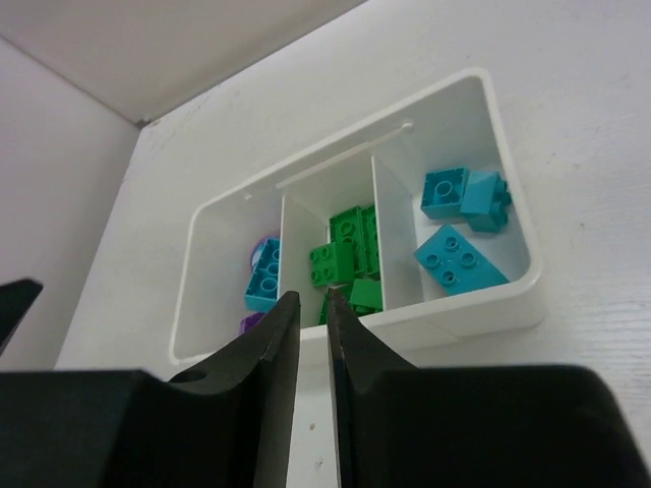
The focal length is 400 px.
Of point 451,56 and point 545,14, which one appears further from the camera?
point 451,56

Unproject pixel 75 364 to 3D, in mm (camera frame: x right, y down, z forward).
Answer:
(-374, 175, 591)

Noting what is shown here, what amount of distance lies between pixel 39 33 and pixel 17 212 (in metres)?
0.300

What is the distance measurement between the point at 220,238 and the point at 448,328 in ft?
0.743

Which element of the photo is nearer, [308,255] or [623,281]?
[623,281]

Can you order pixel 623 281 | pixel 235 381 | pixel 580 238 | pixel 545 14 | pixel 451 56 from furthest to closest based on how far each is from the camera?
pixel 451 56 > pixel 545 14 > pixel 580 238 > pixel 623 281 > pixel 235 381

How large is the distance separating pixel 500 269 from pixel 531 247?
0.098m

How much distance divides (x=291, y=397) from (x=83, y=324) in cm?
63.2

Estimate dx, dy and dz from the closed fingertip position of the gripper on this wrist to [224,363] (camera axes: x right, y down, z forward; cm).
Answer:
(-1.6, 0.5, -6.7)

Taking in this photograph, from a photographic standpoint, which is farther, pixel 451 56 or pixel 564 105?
pixel 451 56

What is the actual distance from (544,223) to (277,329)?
0.231m

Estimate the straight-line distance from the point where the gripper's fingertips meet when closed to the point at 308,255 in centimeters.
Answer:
18.7

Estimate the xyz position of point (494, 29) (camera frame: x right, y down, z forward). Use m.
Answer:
(0.149, -0.193, 0.355)

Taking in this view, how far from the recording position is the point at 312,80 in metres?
0.497

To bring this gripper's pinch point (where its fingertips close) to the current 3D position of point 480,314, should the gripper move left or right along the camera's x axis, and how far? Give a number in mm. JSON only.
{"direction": "right", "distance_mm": 85}

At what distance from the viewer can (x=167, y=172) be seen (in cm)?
65.1

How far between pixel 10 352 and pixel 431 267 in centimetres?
72.0

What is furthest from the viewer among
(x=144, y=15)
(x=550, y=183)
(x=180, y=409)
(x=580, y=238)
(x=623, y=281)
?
(x=144, y=15)

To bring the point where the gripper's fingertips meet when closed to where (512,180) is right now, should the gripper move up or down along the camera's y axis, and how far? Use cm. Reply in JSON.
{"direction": "up", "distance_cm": 5.1}

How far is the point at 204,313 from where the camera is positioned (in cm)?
33.7

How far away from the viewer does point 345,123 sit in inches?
16.85

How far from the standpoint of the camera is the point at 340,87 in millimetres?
458

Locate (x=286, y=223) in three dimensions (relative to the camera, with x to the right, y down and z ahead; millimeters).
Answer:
(-33, -19, 323)

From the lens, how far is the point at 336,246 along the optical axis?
0.315 m

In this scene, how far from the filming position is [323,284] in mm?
323

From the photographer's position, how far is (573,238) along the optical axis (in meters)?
0.253

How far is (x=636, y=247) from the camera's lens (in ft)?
0.758
